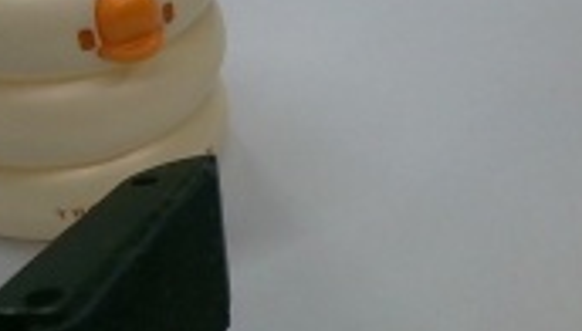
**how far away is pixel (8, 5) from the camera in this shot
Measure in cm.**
19.3

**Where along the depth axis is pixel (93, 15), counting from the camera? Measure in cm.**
19.5

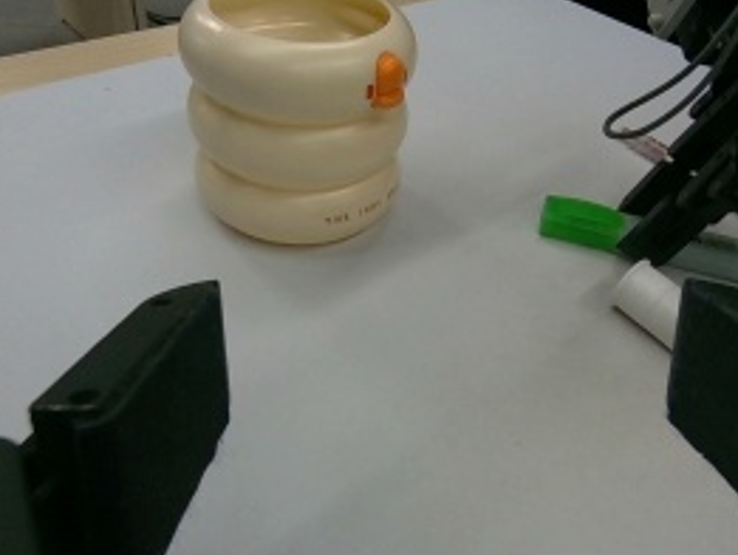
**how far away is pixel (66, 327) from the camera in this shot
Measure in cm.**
25.3

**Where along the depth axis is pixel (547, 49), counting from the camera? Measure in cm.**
50.9

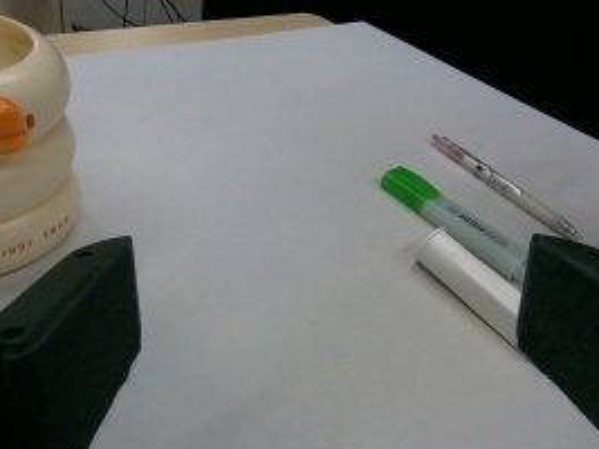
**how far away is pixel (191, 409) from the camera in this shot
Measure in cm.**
20.4

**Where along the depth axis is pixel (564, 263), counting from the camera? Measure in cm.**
8.3

